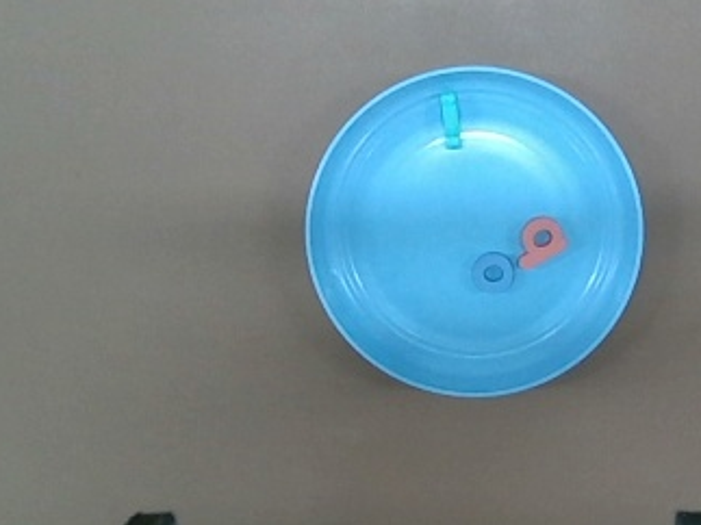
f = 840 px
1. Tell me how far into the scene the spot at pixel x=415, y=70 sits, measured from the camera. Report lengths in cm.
49.6 cm
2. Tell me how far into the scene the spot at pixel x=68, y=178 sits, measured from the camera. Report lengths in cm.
54.3 cm
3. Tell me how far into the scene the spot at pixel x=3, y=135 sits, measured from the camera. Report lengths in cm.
54.3 cm
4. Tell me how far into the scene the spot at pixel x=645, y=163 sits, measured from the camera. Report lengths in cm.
48.7 cm
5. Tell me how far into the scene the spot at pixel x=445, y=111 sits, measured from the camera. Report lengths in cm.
48.7 cm
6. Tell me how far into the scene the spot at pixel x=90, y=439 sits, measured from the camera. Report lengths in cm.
57.9 cm
